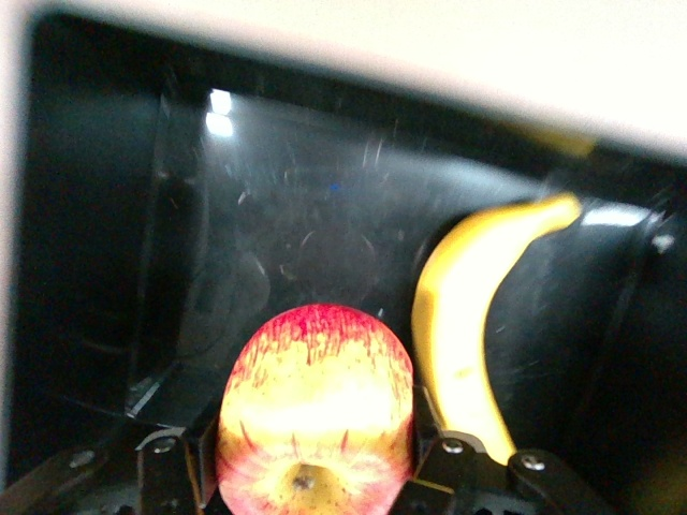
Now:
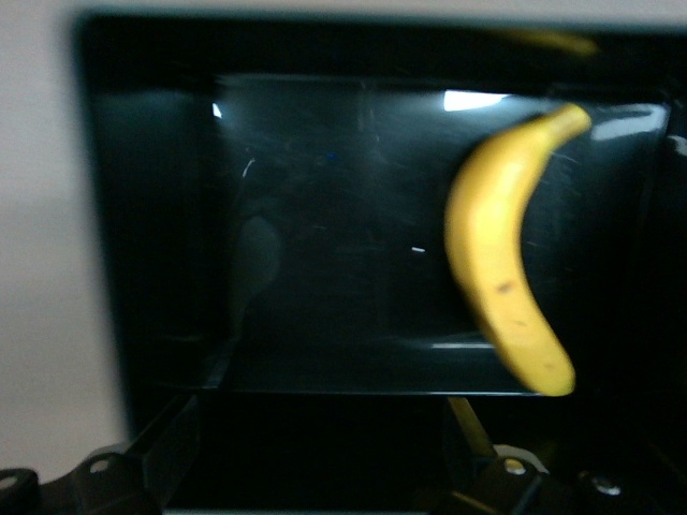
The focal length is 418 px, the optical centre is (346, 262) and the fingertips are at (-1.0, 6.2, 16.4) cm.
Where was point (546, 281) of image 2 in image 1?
[506, 372]
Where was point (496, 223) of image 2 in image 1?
[462, 304]
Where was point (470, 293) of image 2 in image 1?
[425, 373]
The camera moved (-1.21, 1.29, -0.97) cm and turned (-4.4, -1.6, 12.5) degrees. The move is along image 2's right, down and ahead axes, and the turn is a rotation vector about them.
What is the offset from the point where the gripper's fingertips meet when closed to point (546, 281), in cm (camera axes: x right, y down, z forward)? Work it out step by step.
Same point in image 1: (506, 372)
Lens distortion: small
Corrected for the turn = (506, 372) rotated by (4.4, 1.6, -12.5) degrees = (534, 301)
Shift in y = 301 - 281 = 20 px
Pixels from centre = 301 - 262 = 39 px
Depth = (focal length × move down - pixels from centre × move ahead) / shift = (418 × 1.29 - 39 × (-0.97)) / 20 = (539.22 - (-37.83)) / 20 = 577.05 / 20 = 28.9 cm
Right of the camera = (x - centre x) × depth / focal length = (546 - 346) × 28.9 / 418 = 13.8 cm
Down from the camera = (y - centre y) × depth / focal length = (281 - 262) × 28.9 / 418 = 1.3 cm
Offset = (right, down, depth) - fingertips = (13.8, 1.3, 28.9) - (-1.0, 6.2, 16.4) = (14.8, -4.9, 12.5) cm
Between the fingers? no
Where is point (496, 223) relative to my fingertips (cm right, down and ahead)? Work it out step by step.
Same point in image 1: (462, 304)
Lens distortion: small
Corrected for the turn = (462, 304) rotated by (4.4, 1.6, -12.5) degrees = (477, 245)
Shift in y = 245 - 223 = 22 px
Pixels from centre = 245 - 262 = -17 px
Depth = (focal length × move down - pixels from centre × move ahead) / shift = (418 × 1.29 - (-17) × (-0.97)) / 22 = (539.22 - 16.49) / 22 = 522.73 / 22 = 23.8 cm
Right of the camera = (x - centre x) × depth / focal length = (496 - 346) × 23.8 / 418 = 8.5 cm
Down from the camera = (y - centre y) × depth / focal length = (223 - 262) × 23.8 / 418 = -2.2 cm
Offset = (right, down, depth) - fingertips = (8.5, -2.2, 23.8) - (-1.0, 6.2, 16.4) = (9.5, -8.4, 7.4) cm
Between the fingers? no
